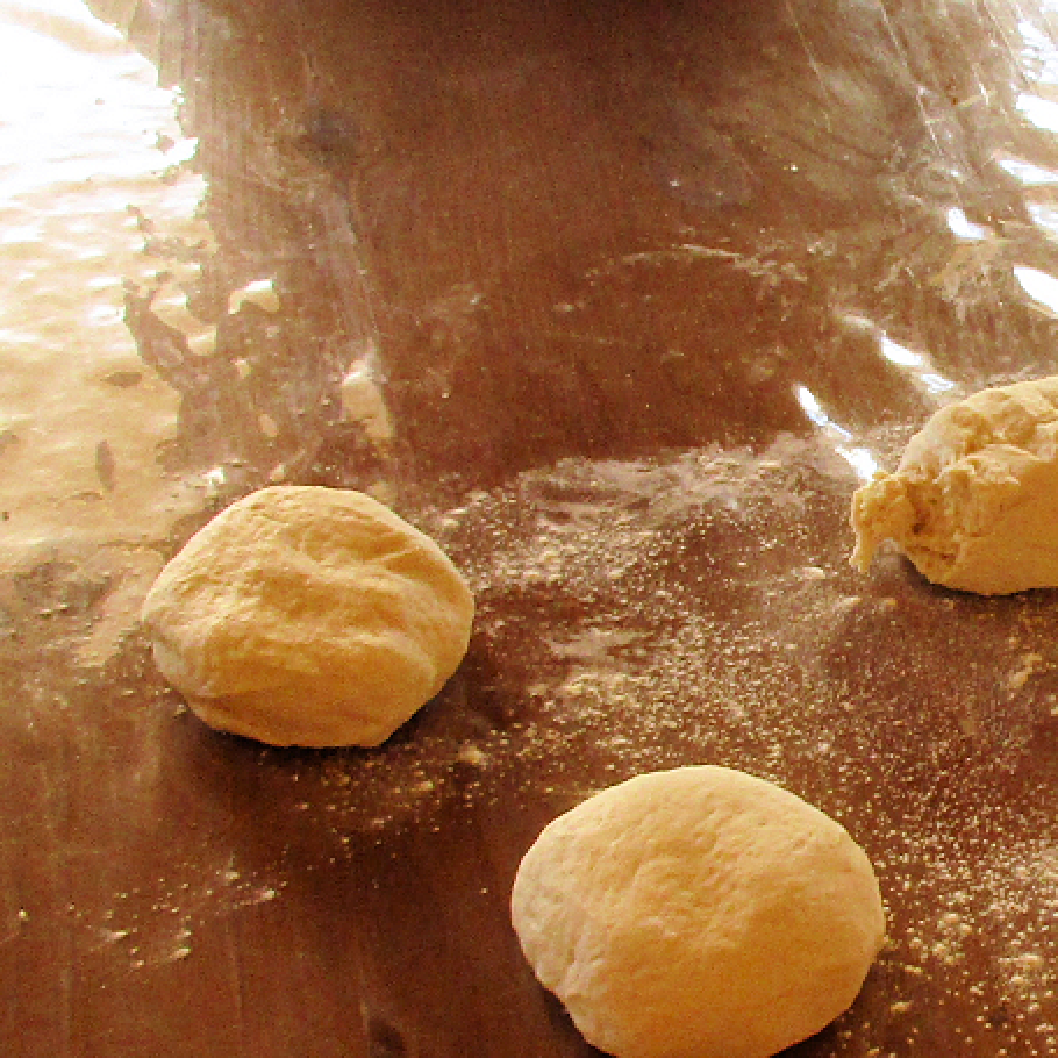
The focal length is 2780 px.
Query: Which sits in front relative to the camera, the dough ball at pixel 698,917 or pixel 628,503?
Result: the dough ball at pixel 698,917
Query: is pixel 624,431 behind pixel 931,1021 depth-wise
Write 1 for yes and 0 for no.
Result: 1
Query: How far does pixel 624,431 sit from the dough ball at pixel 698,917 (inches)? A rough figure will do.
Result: approximately 9 inches
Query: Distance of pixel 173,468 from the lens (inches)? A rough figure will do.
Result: approximately 34 inches
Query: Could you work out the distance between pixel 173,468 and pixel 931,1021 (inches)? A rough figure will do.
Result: approximately 12 inches
